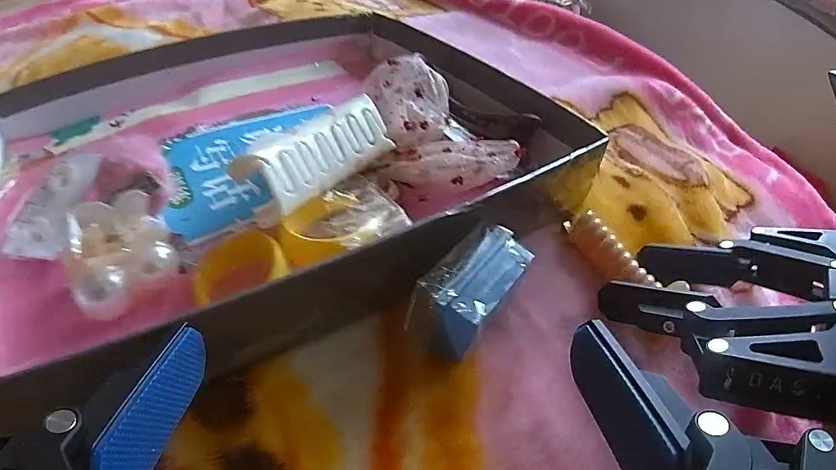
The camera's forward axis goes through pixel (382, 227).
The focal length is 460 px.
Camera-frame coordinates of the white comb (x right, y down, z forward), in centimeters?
[-2.6, -1.5, 16.6]
